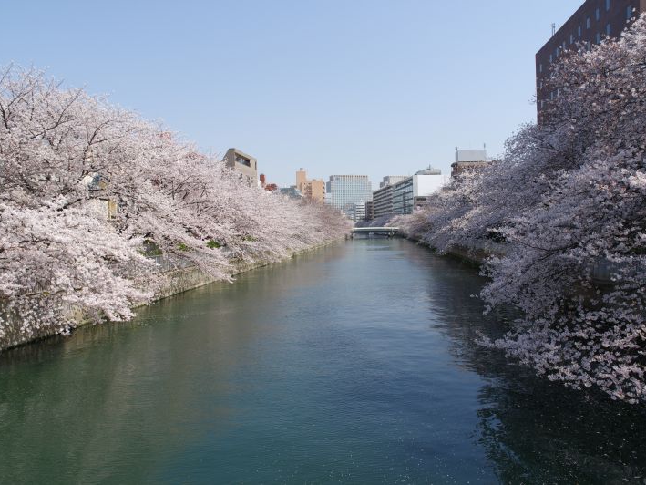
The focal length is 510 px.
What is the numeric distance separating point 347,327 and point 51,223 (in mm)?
11261

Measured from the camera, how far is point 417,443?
9392mm

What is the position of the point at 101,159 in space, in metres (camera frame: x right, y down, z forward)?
(-8.10, -3.02, 18.45)

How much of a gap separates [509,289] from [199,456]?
8015 millimetres

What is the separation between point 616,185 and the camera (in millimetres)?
8379

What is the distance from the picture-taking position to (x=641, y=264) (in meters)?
8.69

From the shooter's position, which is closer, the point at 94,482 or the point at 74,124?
the point at 94,482

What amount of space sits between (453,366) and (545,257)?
196 inches

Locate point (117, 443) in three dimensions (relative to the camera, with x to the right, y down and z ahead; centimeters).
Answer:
(-389, 381, 957)

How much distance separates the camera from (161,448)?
9.31 meters

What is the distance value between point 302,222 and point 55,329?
48247 mm

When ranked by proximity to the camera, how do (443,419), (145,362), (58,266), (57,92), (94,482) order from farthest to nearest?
(57,92)
(145,362)
(58,266)
(443,419)
(94,482)

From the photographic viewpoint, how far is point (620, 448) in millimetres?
8955

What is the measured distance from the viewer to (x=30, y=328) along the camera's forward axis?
1553 centimetres

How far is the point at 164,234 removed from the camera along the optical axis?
847 inches

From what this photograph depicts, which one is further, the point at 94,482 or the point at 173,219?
the point at 173,219

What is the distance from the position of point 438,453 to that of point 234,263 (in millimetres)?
31535

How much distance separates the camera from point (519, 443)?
9.34 m

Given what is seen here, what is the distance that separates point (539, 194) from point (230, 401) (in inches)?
467

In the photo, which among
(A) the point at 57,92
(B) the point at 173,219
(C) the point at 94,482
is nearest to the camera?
(C) the point at 94,482

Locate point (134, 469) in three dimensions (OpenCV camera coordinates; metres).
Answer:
(-3.20, 3.85, 8.57)

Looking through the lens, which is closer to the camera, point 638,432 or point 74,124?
point 638,432

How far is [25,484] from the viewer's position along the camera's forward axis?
814 cm
